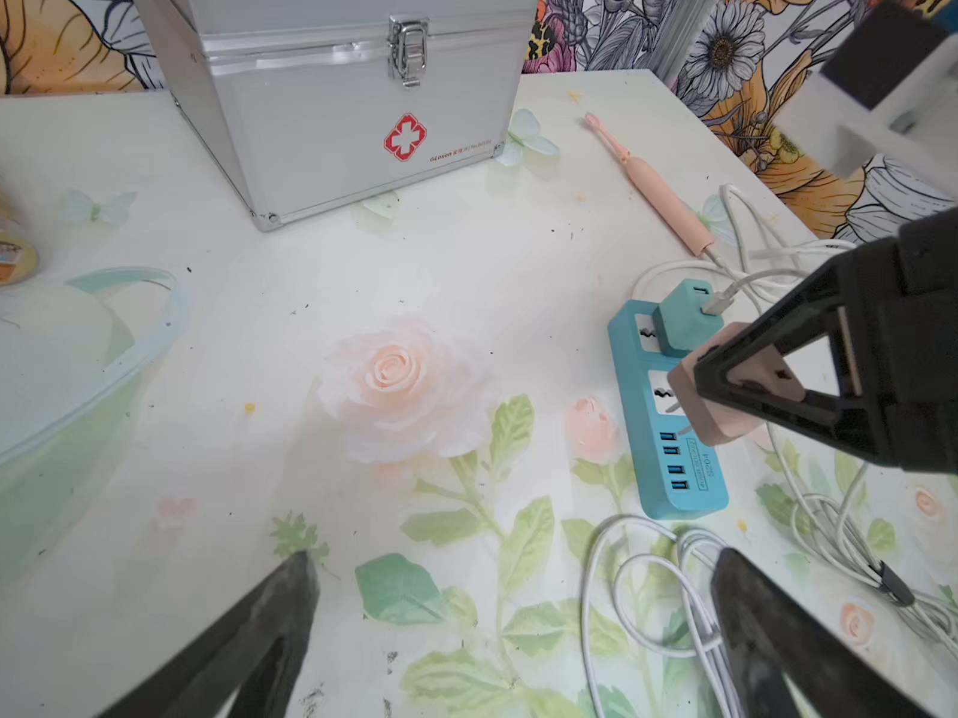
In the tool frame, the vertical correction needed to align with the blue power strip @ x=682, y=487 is 116 millimeters down.
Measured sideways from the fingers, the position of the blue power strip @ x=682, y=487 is 111 millimeters right.
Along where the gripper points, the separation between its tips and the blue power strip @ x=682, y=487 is 142 millimeters.
